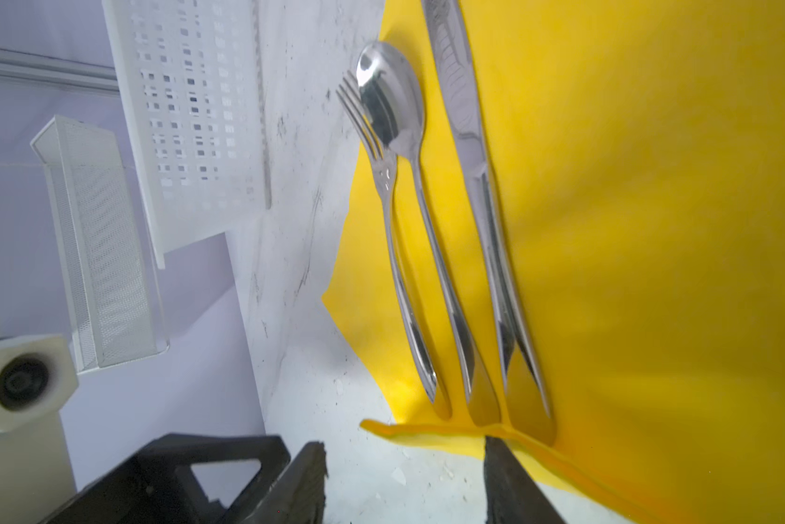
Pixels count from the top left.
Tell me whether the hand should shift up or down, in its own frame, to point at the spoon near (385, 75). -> Up.
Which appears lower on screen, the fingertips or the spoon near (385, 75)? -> The fingertips.
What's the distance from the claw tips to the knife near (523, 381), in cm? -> Approximately 5.3 centimetres.
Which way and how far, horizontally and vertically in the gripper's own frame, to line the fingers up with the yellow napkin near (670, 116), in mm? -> Right: 65 millimetres and up: 85 millimetres.
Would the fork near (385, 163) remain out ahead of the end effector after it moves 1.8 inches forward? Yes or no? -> Yes.
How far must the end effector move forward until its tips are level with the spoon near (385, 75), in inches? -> Approximately 3.6 inches.
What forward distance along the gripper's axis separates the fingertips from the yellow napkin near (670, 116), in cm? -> Approximately 2.0 centimetres.
